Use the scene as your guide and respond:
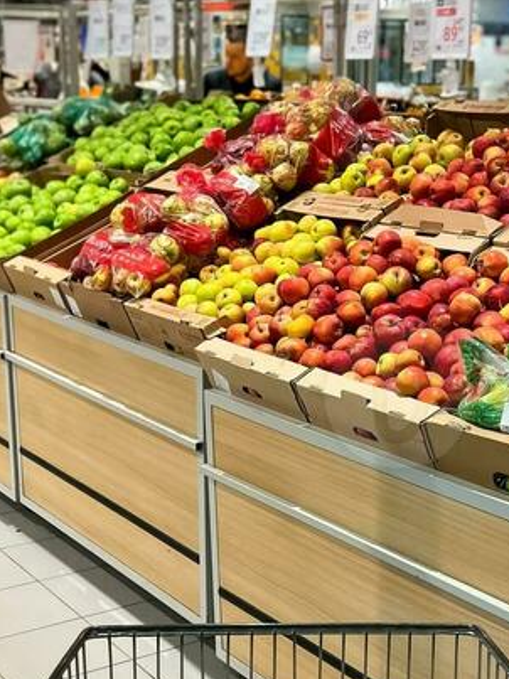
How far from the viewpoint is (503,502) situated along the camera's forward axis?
239 centimetres

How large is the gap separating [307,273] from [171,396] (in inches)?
22.0

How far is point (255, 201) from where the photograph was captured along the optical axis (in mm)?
4120

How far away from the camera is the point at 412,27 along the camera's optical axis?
4.90 meters

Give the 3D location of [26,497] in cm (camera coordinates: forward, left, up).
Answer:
(466, 88, -62)

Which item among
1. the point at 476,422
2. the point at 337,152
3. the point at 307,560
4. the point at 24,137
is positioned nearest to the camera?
the point at 476,422

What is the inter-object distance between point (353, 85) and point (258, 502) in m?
2.19

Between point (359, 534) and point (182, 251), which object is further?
point (182, 251)

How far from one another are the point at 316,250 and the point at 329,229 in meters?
0.13

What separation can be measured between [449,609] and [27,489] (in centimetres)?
245

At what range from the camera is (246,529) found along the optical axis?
3.26m

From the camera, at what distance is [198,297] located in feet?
12.1

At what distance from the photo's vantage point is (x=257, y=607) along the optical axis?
3261 millimetres

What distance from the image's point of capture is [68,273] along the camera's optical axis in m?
4.29

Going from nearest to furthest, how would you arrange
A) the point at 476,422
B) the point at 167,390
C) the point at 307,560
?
the point at 476,422 < the point at 307,560 < the point at 167,390

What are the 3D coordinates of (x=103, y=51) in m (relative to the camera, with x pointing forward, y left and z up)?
(6.35, 0.77, 1.48)

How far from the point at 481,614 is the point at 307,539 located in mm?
637

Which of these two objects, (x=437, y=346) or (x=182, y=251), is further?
(x=182, y=251)

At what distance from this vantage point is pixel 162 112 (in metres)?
5.82

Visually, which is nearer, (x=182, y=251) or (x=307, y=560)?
(x=307, y=560)

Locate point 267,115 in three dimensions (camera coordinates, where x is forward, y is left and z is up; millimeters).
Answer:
(4693, -52, 860)

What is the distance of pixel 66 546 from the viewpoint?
4.53 m

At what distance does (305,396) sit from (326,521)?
0.32m
